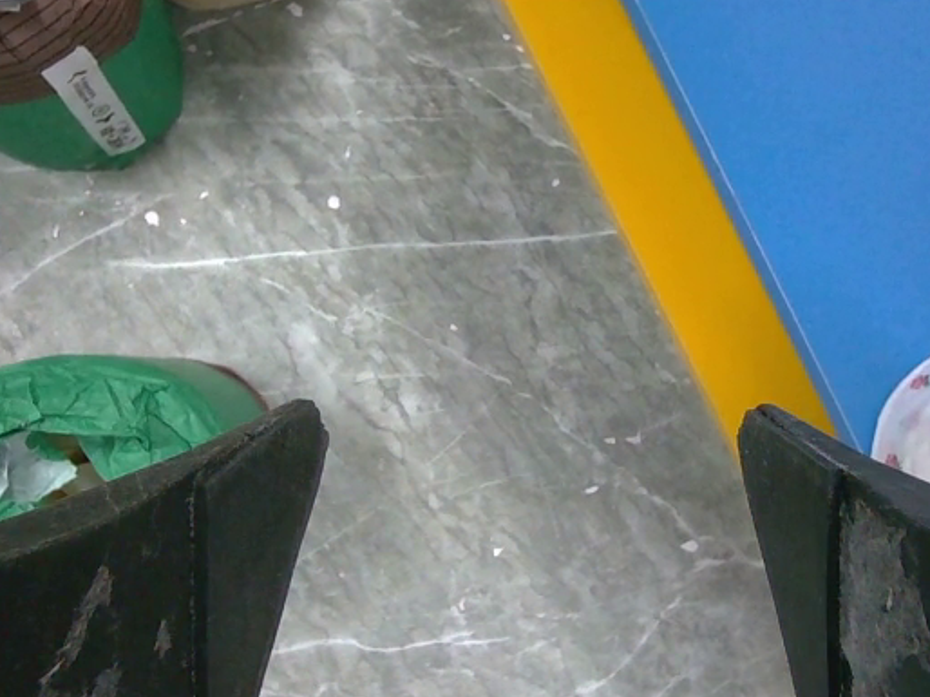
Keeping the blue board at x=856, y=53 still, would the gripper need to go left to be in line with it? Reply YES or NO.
NO.
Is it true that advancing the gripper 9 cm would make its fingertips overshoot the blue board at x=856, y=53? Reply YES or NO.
NO.
